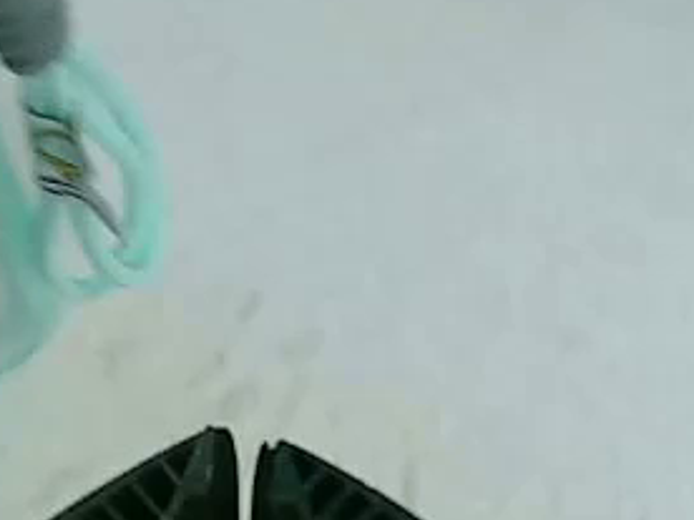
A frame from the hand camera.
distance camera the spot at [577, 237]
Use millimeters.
402 mm
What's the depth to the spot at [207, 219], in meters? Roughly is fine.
0.38 m
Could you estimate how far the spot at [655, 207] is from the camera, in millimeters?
413 mm
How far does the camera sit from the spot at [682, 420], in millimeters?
386 mm
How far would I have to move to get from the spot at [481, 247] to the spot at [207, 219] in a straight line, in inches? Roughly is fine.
4 in
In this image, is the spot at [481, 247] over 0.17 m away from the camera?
yes
